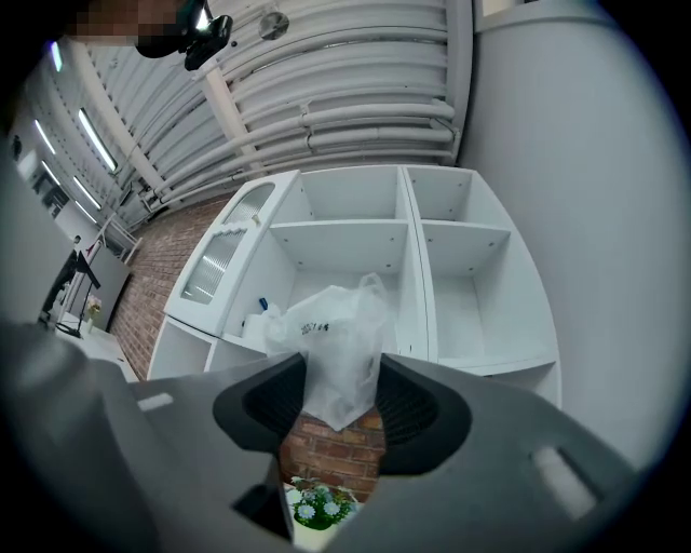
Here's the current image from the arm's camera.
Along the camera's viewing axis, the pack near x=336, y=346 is 9 cm out.
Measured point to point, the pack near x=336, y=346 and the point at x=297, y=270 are 56 cm apart.
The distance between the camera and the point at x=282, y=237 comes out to 46 cm.
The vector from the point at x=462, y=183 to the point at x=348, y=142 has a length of 82 cm.
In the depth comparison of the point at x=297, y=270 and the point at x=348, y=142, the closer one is the point at x=297, y=270.
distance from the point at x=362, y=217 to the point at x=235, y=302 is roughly 61 cm
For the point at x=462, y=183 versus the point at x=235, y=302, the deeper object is the point at x=462, y=183.
